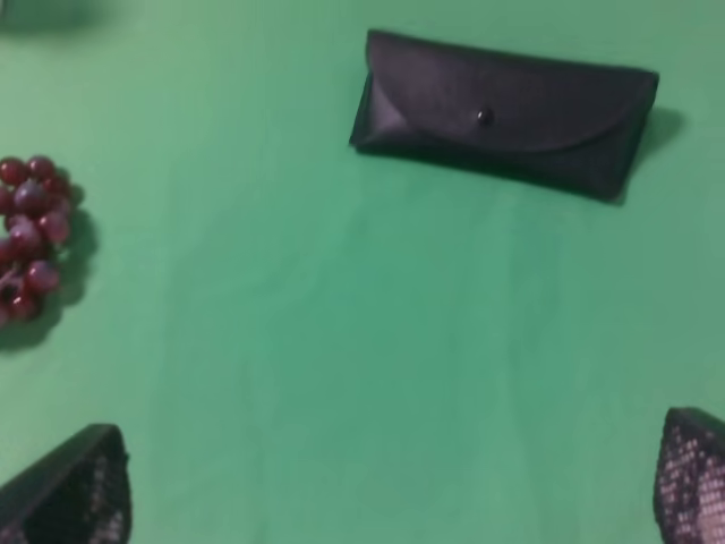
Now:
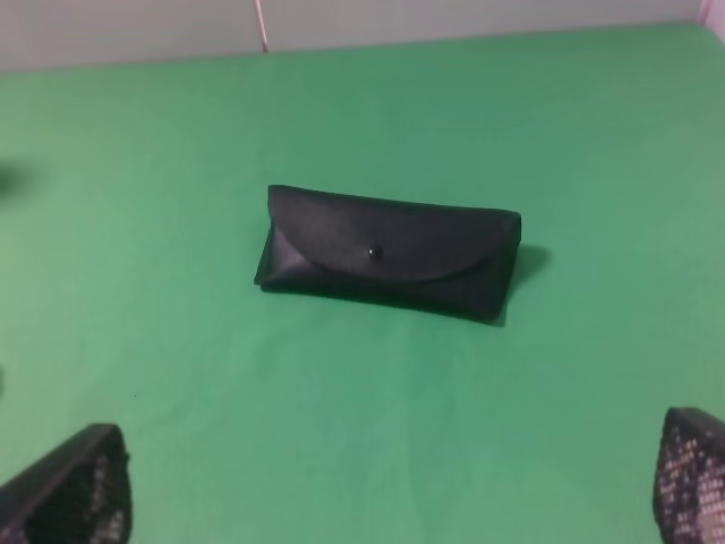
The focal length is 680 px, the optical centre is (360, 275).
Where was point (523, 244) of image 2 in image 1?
[656, 107]
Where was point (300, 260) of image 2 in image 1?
[400, 121]
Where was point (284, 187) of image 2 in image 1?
[386, 34]
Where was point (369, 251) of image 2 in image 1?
[479, 114]
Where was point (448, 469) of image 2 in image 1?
[548, 359]
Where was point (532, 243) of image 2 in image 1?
[666, 104]
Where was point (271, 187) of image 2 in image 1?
[371, 32]
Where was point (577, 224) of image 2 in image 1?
[722, 86]
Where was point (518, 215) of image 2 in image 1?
[656, 76]
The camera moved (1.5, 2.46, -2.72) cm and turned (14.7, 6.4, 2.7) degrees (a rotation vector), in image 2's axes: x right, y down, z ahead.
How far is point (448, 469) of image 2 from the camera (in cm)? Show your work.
Match in image 1: (548, 359)
Lens distortion: small
Without the rotation = (548, 359) rotated by (-14.7, -6.4, -2.7) degrees = (486, 534)
Parallax in y = 534 - 469 = 65 px
Pixels from centre = 534 - 275 = 259 px
Depth = (focal length * move down - pixels from centre * move ahead) / parallax = (680 * 2.46 - 259 * (-2.72)) / 65 = (1672.8 - (-704.48)) / 65 = 2377.28 / 65 = 36.6 cm
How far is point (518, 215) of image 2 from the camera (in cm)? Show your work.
Match in image 1: (656, 76)
Lens distortion: small
Without the rotation = (656, 76) rotated by (-14.7, -6.4, -2.7) degrees = (554, 249)
Parallax in x = 554 - 518 = 36 px
Pixels from centre = 554 - 360 = 194 px
Depth = (focal length * move right - pixels from centre * move ahead) / parallax = (680 * 1.5 - 194 * (-2.72)) / 36 = (1020 - (-527.68)) / 36 = 1547.68 / 36 = 43.0 cm
